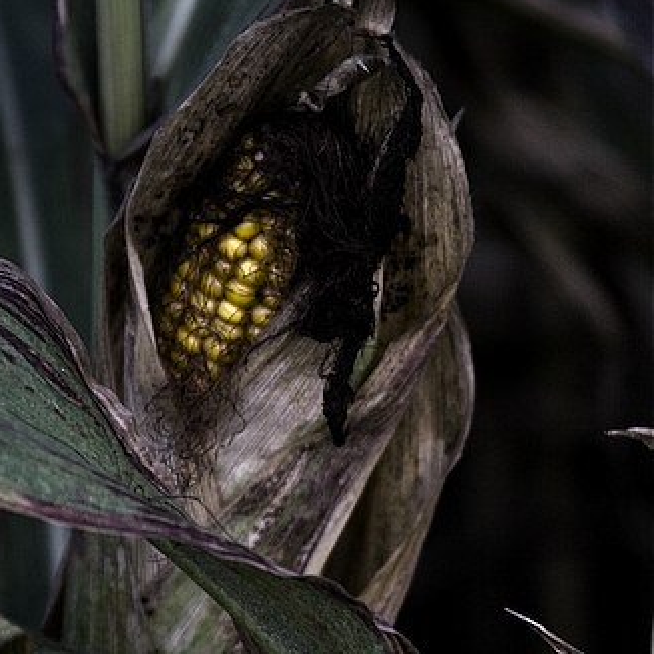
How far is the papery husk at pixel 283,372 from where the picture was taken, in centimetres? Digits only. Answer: 45.7
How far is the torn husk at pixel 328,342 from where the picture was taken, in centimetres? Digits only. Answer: 45.2
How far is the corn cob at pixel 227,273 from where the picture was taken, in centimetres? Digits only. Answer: 44.9
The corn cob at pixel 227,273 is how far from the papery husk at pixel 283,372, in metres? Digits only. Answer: 0.028
